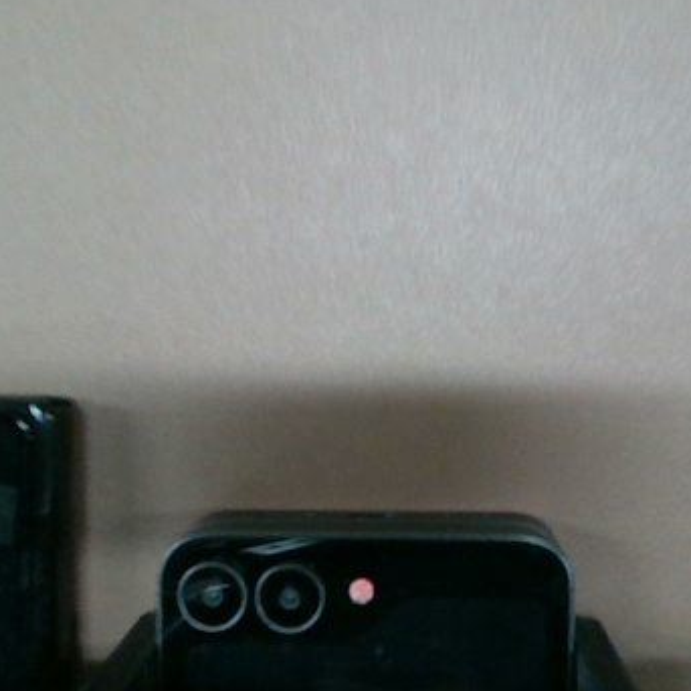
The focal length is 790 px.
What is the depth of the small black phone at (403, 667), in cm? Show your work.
Physical span ≈ 6.9 cm
Endpoints: (160, 667), (572, 667)
Span in the image = 572 - 160 = 412 px
Depth = focal length × physical span / span in the image = 790 × 6.9 / 412 = 13.2 cm
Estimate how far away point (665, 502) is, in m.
0.142
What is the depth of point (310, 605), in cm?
13.0
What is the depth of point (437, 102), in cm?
14.0
